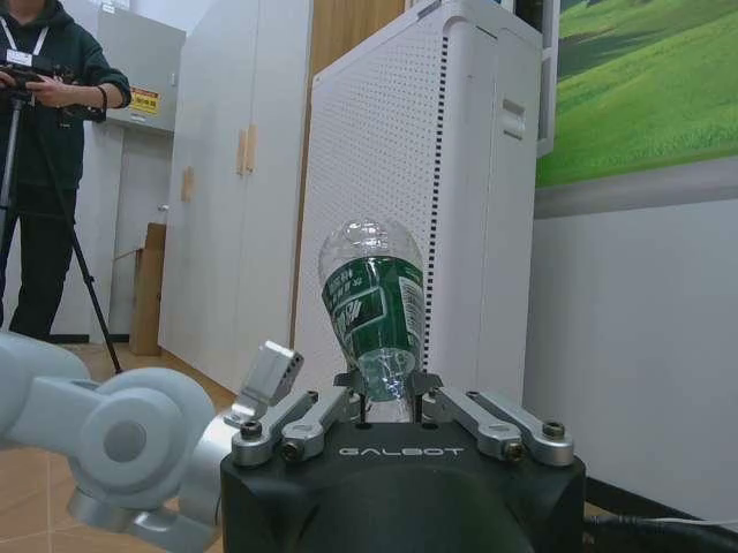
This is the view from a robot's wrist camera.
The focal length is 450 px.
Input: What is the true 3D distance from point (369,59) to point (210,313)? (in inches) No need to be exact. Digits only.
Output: 48
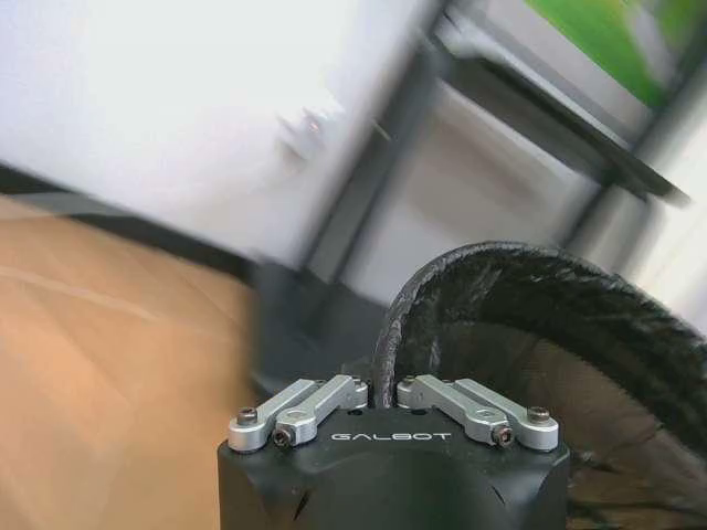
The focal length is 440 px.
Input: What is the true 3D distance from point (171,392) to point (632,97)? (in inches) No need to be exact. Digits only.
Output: 45
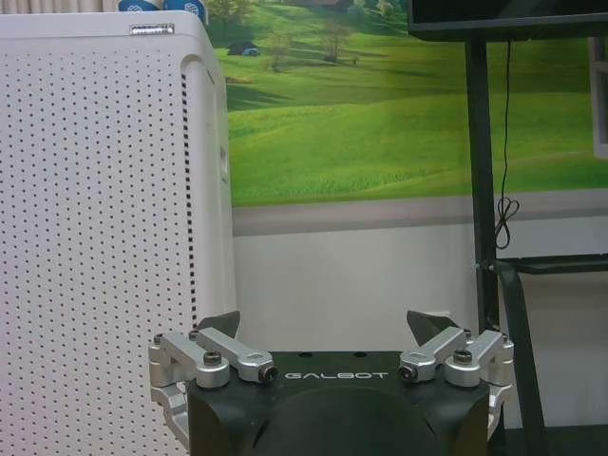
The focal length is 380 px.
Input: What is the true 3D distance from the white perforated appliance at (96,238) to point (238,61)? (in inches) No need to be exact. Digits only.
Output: 29
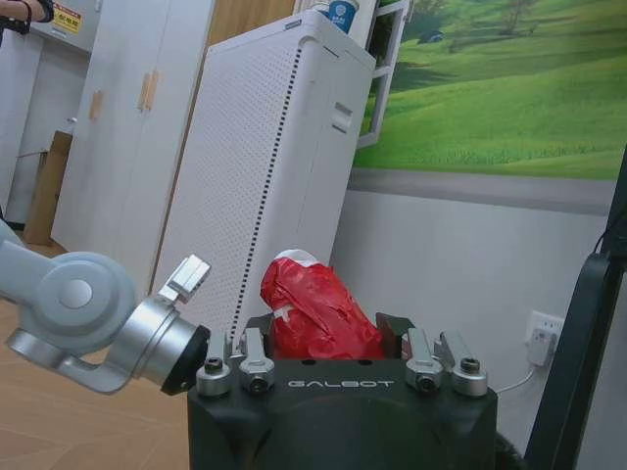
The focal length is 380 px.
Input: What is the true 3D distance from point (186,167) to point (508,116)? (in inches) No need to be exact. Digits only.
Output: 40
